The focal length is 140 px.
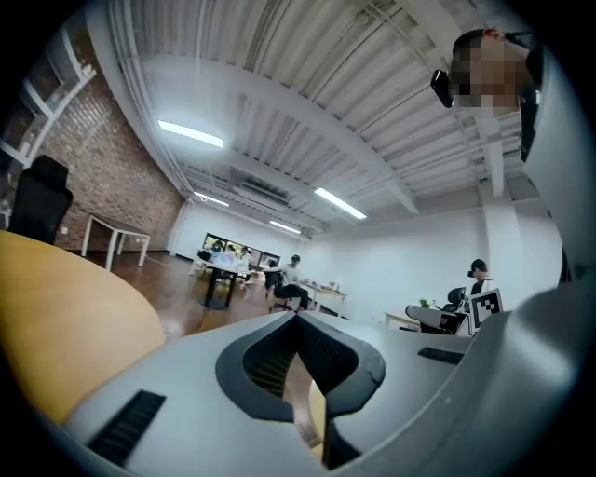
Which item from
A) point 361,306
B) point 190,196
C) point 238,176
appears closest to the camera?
point 361,306

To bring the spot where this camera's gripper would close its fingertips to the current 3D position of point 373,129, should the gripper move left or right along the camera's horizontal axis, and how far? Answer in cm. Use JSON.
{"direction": "right", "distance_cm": 95.8}

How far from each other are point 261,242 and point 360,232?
346.6cm

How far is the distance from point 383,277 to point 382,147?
7.781 ft

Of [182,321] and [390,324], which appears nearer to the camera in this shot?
[182,321]

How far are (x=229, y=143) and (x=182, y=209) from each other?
360.8cm

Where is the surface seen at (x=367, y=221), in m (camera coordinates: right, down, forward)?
(1.787, -0.406, 3.299)

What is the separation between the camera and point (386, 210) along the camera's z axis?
2847 millimetres

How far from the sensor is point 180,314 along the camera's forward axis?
4.387 feet

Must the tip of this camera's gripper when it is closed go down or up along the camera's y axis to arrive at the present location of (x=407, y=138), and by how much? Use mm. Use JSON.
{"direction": "up", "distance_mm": 1294}

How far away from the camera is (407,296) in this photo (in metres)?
2.014

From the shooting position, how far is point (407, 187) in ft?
6.610

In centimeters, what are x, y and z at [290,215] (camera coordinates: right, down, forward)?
(-19.5, -70.4, 450.6)

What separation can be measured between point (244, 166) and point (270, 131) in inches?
36.38

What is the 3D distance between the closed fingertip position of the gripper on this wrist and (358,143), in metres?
2.069

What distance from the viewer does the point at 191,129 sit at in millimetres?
1287

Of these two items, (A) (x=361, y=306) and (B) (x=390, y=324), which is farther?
(A) (x=361, y=306)

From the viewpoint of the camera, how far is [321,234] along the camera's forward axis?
501.0 cm

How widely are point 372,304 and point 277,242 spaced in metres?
3.855

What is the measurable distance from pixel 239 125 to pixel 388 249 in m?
3.578

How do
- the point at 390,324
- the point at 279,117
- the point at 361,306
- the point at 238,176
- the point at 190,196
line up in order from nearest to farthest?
the point at 279,117 → the point at 390,324 → the point at 361,306 → the point at 238,176 → the point at 190,196

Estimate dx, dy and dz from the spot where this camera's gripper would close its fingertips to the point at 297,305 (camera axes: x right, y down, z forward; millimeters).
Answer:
(22, 1367, 2670)

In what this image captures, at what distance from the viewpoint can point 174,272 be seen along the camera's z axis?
8.561 feet

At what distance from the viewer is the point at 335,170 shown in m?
2.325

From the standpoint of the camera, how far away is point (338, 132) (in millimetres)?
1416

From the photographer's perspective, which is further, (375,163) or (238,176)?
(238,176)

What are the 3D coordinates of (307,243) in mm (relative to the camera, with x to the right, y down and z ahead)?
(471, 252, 5654)
